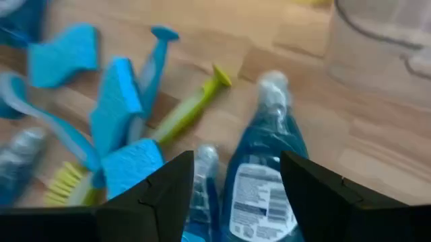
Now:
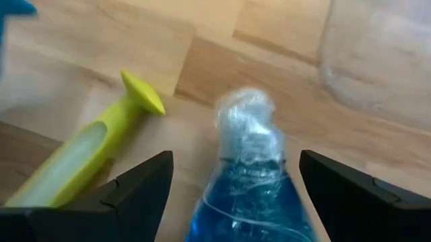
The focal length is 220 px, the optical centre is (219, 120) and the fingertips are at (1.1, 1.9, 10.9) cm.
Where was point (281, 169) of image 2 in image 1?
[286, 110]
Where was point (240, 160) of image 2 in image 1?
[265, 104]
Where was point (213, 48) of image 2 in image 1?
[260, 52]
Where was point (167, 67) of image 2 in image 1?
[235, 63]
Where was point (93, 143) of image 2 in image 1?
[197, 98]
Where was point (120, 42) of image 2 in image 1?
[211, 50]
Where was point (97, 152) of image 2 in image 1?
[198, 102]
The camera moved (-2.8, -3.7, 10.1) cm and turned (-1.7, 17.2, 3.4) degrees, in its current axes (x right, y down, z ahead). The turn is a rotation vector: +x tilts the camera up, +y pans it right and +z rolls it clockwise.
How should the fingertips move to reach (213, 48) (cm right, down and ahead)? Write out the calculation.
Match in image 1: (260, 52)
Lens distortion: small
With the camera's turn undone = (260, 52) rotated by (1.7, -17.2, -3.4) degrees = (189, 45)
Shift in x = 189 - 213 = -24 px
Pixels from centre = 189 - 219 = -30 px
Depth = (focal length * move right - pixels from centre * move ahead) / shift = (220 * (-2.8) - (-30) * 10.1) / (-24) = (-616 - (-303)) / (-24) = -313 / (-24) = 13.0 cm
Right of the camera = (x - centre x) * depth / focal length = (213 - 219) * 13.0 / 220 = -0.4 cm
Down from the camera = (y - centre y) * depth / focal length = (48 - 120) * 13.0 / 220 = -4.3 cm
Offset = (right, down, depth) - fingertips = (-0.4, -4.3, 13.0) - (1.1, 1.9, 10.9) = (-1.5, -6.2, 2.1) cm
Between the fingers? no
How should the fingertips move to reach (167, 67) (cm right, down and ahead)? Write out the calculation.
Match in image 1: (235, 63)
Lens distortion: small, but the shift is too small to rely on once the turn is undone
Depth by eye ≈ 12.7 cm
Right of the camera = (x - centre x) * depth / focal length = (167 - 219) * 12.7 / 220 = -3.0 cm
Down from the camera = (y - centre y) * depth / focal length = (67 - 120) * 12.7 / 220 = -3.1 cm
Offset = (right, down, depth) - fingertips = (-3.0, -3.1, 12.7) - (1.1, 1.9, 10.9) = (-4.1, -5.0, 1.8) cm
Between the fingers? no
